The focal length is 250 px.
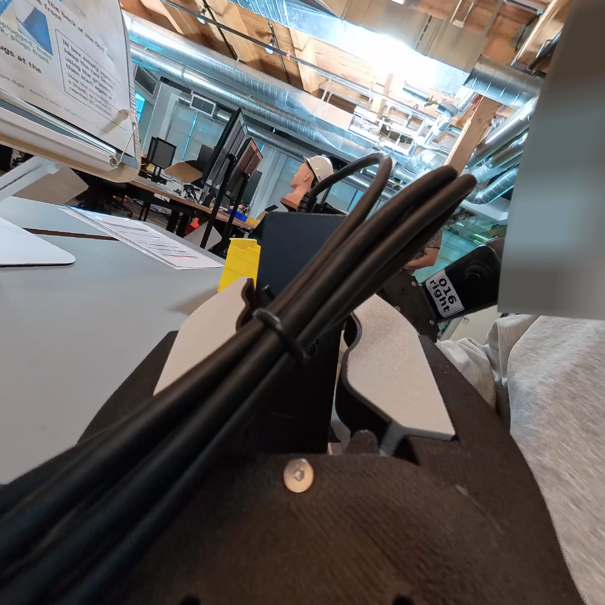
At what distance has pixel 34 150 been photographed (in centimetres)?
23.9

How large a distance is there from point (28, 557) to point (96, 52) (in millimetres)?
445

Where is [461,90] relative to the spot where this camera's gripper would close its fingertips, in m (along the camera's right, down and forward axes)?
(1.556, -2.071, 2.343)

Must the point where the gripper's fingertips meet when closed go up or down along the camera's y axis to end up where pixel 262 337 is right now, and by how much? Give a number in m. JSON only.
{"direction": "down", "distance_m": 0.017}

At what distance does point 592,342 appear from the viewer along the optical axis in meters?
0.228

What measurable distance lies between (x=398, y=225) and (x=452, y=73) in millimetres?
3009

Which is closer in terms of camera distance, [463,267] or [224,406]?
[224,406]

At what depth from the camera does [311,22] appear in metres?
2.265

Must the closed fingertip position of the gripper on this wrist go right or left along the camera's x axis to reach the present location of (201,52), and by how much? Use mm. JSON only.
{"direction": "left", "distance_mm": 1700}

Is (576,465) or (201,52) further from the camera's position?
(201,52)

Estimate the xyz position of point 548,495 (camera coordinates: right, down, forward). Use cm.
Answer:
(18.6, 14.6, 19.2)

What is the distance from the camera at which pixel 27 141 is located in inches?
8.87

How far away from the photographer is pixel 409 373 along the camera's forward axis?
0.252ft

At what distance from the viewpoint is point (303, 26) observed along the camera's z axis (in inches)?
91.90

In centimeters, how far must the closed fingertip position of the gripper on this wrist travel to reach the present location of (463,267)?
14.4

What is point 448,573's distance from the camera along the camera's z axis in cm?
3.9

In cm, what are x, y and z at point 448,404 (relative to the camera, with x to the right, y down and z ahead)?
(3.9, 2.7, 6.8)

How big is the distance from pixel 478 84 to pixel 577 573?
121.60 inches

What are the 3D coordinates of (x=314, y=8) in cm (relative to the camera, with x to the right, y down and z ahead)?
(10.1, -245.5, 211.6)

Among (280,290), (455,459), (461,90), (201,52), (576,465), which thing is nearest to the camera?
(455,459)

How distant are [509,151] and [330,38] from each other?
1.981 meters

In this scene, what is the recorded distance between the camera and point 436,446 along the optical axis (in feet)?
0.194

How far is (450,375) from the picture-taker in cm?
7.7

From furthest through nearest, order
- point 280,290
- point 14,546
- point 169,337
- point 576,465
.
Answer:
point 576,465, point 280,290, point 169,337, point 14,546

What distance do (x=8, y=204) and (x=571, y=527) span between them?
30.63 inches

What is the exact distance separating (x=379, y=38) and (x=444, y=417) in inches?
121.46

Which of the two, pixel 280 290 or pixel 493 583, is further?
pixel 280 290
